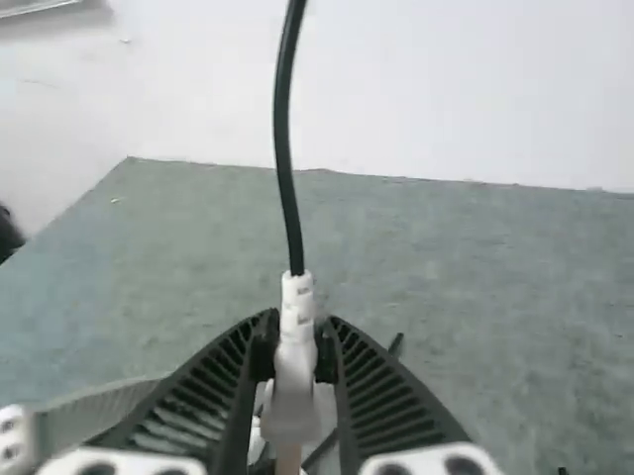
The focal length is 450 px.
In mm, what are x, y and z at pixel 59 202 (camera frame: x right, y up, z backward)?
(-567, 76, -951)

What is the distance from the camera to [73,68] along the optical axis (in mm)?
654

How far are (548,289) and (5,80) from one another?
2.839 ft

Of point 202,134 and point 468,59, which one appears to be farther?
point 202,134

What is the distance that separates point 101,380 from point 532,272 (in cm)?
39.8

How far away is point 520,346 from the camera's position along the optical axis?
1.128ft

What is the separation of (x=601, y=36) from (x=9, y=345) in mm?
628

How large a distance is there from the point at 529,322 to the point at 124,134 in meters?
0.636

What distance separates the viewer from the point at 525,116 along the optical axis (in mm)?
431

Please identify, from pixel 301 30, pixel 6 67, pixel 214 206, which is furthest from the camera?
pixel 6 67

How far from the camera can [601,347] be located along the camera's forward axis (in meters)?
0.329

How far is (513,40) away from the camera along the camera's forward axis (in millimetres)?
389

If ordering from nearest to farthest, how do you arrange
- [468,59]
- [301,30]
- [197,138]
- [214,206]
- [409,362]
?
[409,362] → [468,59] → [301,30] → [214,206] → [197,138]

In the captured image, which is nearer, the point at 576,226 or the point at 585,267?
the point at 585,267

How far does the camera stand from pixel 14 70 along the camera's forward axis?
71.2cm

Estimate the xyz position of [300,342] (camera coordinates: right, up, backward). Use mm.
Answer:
(-7, -27, -115)

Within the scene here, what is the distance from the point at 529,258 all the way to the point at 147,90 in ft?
1.747

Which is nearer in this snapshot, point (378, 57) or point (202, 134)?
point (378, 57)

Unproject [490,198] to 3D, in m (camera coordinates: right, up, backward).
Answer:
(0.173, 0.042, -0.474)

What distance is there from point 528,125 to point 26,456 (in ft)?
1.478

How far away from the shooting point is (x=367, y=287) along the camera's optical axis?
0.421 m

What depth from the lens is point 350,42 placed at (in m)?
0.453

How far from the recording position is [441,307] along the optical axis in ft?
1.267
